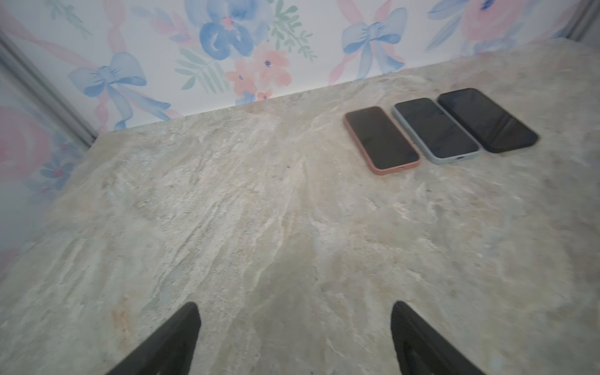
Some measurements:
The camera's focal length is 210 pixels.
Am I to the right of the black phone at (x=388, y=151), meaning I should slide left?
No.
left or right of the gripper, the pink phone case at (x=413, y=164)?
Right.
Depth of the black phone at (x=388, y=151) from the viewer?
325 millimeters.
